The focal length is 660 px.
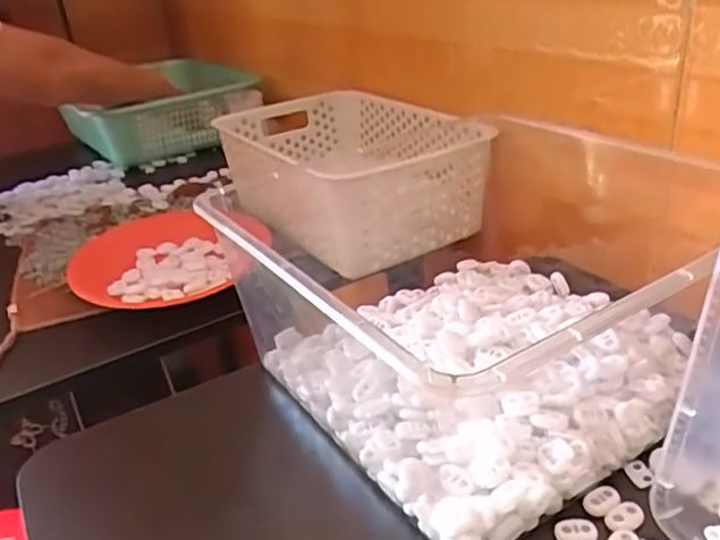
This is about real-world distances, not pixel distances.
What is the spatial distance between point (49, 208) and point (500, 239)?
57.5cm

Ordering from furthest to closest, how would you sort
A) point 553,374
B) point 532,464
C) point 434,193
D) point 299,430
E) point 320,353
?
point 434,193 > point 320,353 > point 299,430 > point 553,374 > point 532,464

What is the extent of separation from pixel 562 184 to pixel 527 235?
6.5cm

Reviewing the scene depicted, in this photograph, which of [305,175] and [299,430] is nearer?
[299,430]

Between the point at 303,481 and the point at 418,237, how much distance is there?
0.303 meters

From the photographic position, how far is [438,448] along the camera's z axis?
0.387m

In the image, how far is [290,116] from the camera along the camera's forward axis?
82.3 centimetres

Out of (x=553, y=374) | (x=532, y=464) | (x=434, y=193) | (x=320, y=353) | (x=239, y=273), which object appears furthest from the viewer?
(x=434, y=193)

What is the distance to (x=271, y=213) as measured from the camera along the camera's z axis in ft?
2.348

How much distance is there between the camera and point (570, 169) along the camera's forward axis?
0.657 meters

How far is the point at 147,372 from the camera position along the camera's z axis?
1.973ft

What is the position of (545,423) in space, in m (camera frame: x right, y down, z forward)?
(0.110, 0.091, 0.388)

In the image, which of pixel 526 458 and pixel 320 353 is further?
pixel 320 353

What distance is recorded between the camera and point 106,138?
92.6cm

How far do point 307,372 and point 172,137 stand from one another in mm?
605

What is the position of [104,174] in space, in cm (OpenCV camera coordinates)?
(-36.0, -13.5, 93.1)

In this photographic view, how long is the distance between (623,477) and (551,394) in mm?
61

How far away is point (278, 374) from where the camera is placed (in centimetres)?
49.3

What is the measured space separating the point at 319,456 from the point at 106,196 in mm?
579

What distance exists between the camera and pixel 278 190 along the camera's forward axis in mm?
687

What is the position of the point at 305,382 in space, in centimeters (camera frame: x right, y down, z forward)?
(-3.9, 8.0, 46.7)

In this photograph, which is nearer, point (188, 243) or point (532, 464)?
point (532, 464)

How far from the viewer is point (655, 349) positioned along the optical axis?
46.1 centimetres
